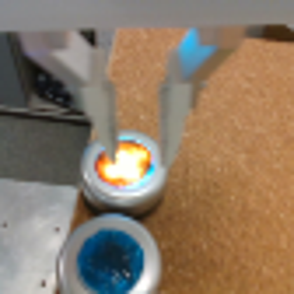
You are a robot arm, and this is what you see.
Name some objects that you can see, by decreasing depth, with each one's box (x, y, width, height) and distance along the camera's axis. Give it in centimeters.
1. gray metal plate: [0, 178, 77, 116], 73.3 cm
2. silver metal can: [80, 130, 88, 87], 26.4 cm
3. silver metal can: [56, 214, 105, 80], 22.7 cm

